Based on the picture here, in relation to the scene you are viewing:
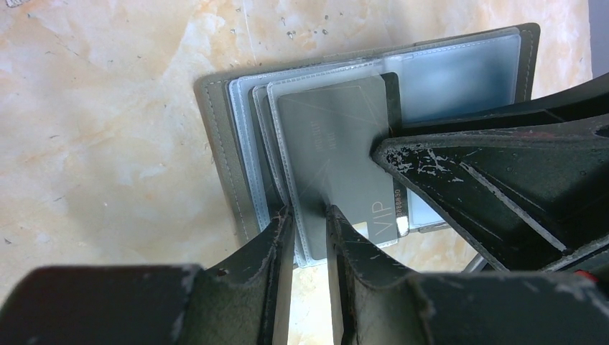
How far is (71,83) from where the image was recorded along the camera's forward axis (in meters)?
0.110

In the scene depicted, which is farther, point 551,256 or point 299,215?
point 299,215

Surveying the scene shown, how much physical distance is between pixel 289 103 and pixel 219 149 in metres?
0.038

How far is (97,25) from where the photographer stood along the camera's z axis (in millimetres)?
112

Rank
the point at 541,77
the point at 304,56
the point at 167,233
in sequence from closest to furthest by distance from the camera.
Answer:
the point at 167,233, the point at 304,56, the point at 541,77

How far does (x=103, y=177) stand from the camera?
4.69 inches

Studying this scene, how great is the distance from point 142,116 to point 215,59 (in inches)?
1.54

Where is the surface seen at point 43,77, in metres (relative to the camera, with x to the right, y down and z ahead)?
(-0.092, -0.033, 0.106)

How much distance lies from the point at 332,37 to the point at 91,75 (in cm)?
11.3

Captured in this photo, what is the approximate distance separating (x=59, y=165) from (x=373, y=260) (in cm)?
11.5

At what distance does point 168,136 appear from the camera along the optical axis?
5.10 inches

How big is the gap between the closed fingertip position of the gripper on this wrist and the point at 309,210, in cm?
0.1

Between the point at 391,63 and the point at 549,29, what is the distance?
260 mm

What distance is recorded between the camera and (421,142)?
128 millimetres

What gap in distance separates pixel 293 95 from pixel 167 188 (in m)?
0.067

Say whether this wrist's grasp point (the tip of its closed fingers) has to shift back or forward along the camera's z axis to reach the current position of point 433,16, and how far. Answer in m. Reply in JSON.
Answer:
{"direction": "forward", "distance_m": 0.056}

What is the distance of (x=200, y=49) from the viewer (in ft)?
0.433

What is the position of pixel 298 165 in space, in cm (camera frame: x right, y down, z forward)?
(-0.5, -0.3, 14.2)

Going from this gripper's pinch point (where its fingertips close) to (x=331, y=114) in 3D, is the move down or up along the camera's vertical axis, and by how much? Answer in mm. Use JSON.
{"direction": "up", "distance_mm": 45}

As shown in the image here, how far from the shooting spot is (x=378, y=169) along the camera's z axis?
0.150 metres

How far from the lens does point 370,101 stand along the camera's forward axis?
14.0cm

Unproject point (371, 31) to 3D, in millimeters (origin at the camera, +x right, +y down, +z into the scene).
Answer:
(36, -82, 179)

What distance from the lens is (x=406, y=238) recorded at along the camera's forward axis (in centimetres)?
21.7

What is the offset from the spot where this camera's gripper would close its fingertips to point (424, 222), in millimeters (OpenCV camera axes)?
(61, 7, 16)

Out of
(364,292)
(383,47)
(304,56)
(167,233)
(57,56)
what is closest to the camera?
(364,292)

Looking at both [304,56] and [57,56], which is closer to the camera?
[57,56]

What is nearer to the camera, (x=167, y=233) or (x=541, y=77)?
(x=167, y=233)
